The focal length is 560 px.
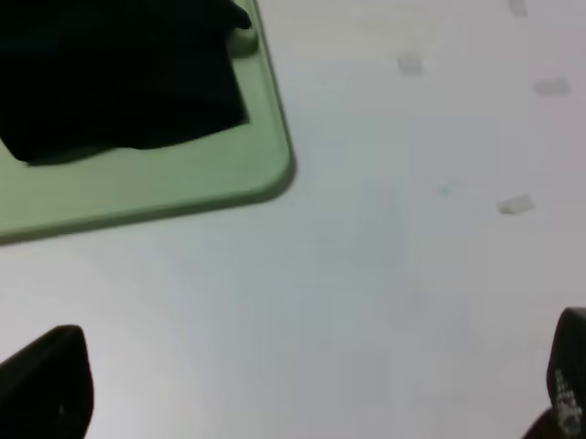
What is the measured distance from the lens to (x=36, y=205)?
426 millimetres

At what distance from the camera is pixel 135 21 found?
43.4 centimetres

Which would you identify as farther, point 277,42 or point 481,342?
point 277,42

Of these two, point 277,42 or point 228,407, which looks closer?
point 228,407

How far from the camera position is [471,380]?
1.178 feet

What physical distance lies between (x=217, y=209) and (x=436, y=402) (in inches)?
8.07

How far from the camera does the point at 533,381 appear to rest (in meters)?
0.358

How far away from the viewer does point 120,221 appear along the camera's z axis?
0.419 meters

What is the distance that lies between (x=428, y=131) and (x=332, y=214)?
11.3 cm

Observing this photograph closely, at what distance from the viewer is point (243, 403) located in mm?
354

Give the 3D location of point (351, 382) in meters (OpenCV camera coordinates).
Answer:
(0.038, 0.107, 0.359)

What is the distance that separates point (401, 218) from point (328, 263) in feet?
0.222

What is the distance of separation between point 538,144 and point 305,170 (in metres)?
0.188

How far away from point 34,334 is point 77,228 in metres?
0.082

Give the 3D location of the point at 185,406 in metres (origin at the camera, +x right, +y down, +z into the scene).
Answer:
(-0.067, 0.120, 0.353)

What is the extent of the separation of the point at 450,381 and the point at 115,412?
21.3cm

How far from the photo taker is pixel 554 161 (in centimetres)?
44.3

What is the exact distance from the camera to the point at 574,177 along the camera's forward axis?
43.5 cm

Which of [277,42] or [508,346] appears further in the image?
[277,42]

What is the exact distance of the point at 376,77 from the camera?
0.493m

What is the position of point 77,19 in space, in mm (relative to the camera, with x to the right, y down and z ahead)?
(-158, -145, 415)
